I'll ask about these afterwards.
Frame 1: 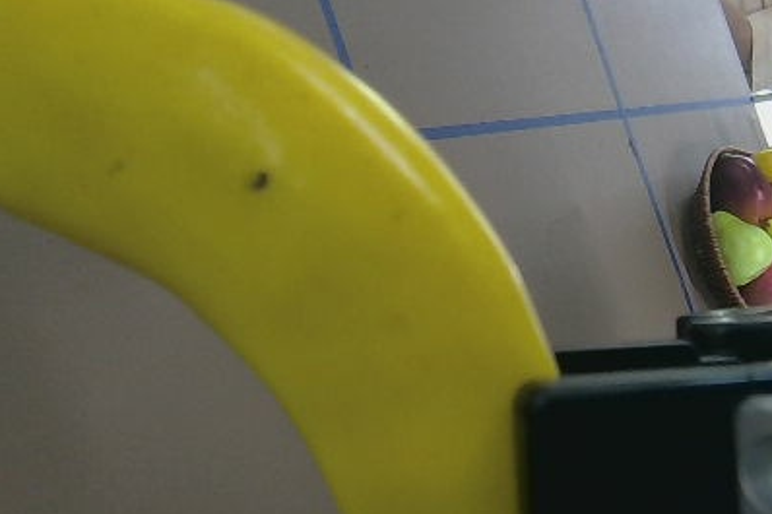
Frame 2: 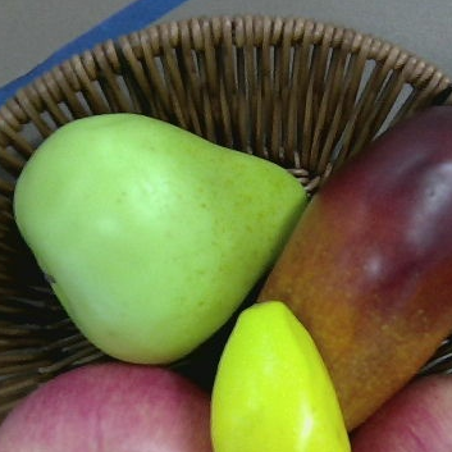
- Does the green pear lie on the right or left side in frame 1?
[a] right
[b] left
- a
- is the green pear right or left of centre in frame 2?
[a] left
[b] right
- a
